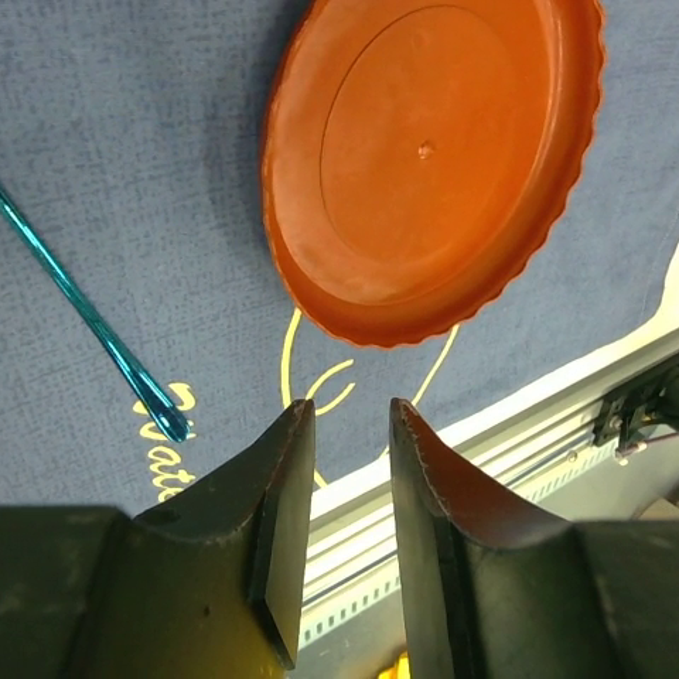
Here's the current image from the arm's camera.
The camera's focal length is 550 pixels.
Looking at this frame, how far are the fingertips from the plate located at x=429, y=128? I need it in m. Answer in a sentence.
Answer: Right now, the plate is 0.137 m from the gripper tips.
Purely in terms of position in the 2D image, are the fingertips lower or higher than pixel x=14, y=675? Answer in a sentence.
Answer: In the 2D image, the fingertips appear higher than pixel x=14, y=675.
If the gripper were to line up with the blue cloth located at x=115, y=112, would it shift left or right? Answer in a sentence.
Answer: With the gripper as reference, the blue cloth sits to the left.
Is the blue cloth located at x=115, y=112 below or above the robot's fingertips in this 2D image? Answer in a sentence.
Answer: The blue cloth located at x=115, y=112 appears above the robot's fingertips in the 2D image.
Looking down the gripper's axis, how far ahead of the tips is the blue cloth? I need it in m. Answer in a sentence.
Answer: Along where the gripper points, the separation between its tips and the blue cloth is 0.077 m.
